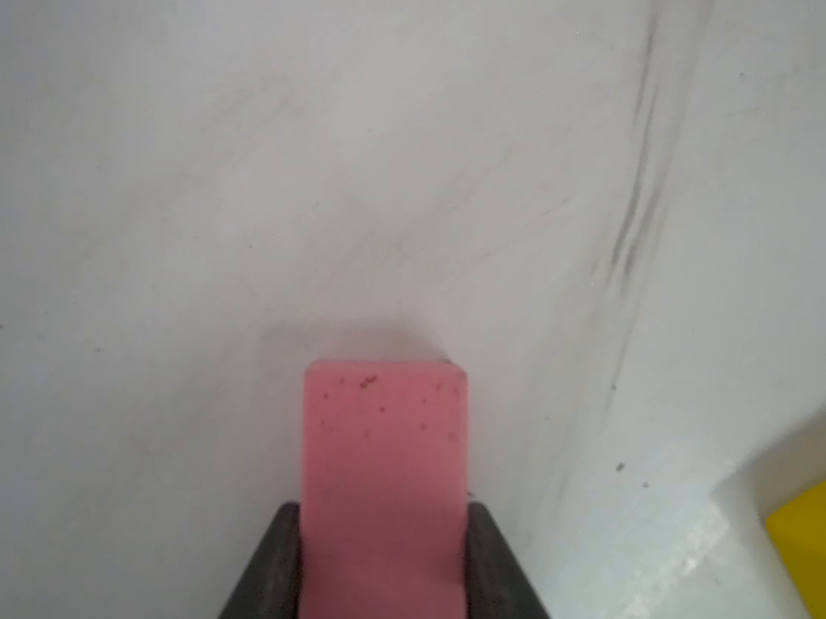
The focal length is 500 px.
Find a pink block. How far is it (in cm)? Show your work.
Position in the image: (382, 612)
Edges: (300, 533), (464, 534)
Apparent span = sqrt((464 - 300)**2 + (534 - 533)**2) = 164 px
Real span ~ 2.8 cm
Distance from the camera = focal length * real span / apparent span = 500 * 2.8 / 164 = 8.5 cm
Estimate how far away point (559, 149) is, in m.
0.103
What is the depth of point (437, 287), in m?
0.101
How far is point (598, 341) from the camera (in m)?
0.100
